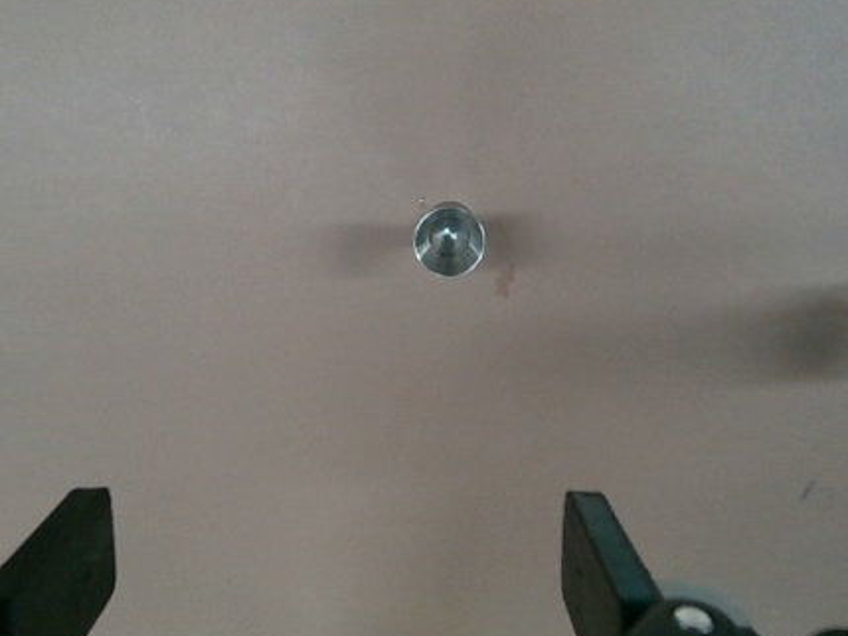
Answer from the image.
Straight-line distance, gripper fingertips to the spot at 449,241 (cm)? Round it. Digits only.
36
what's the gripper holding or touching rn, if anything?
nothing, jaws are empty
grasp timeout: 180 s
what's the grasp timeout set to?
The grasp timeout is 180 s.
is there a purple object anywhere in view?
No, nothing purple is visible.
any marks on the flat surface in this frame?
Yes, there's a small brownish stain near the middle and a short dark scuff toward the lower right.
